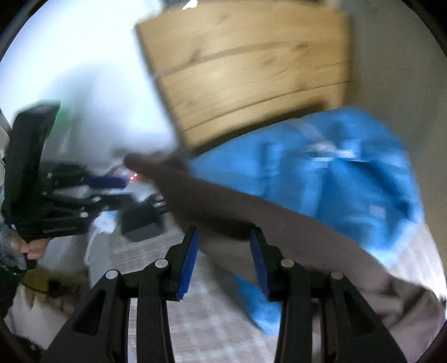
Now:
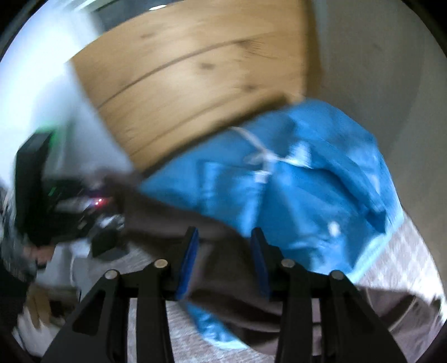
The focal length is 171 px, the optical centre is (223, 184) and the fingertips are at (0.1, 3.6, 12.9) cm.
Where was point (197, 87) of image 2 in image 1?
[258, 78]
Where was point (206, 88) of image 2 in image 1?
[266, 80]
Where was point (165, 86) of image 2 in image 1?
[230, 71]
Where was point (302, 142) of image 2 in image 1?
[354, 139]
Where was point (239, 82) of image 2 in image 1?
[293, 80]
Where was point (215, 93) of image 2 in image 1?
[273, 87]
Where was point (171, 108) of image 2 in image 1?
[232, 92]
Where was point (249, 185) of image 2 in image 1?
[310, 168]
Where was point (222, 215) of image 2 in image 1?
[286, 191]
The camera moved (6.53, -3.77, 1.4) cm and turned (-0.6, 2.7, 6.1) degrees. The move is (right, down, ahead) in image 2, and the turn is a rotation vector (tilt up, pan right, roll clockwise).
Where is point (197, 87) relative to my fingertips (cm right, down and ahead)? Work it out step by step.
In image 1: (258, 78)
Lens distortion: too large to triangulate
Estimated depth ≈ 21.2 cm
Right of the camera ≈ -3.7 cm
Down from the camera ≈ -13.6 cm
From the fingertips = (right, down, depth) - fingertips = (-3.7, -13.6, 21.2) - (0.1, 3.6, 12.9) = (-3.8, -17.2, 8.3) cm
Between the fingers? no
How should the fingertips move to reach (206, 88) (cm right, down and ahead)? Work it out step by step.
In image 1: (266, 80)
Lens distortion: too large to triangulate
Estimated depth ≈ 22.1 cm
Right of the camera ≈ -2.5 cm
Down from the camera ≈ -14.1 cm
From the fingertips = (right, down, depth) - fingertips = (-2.5, -14.1, 22.1) - (0.1, 3.6, 12.9) = (-2.6, -17.7, 9.2) cm
Between the fingers? no
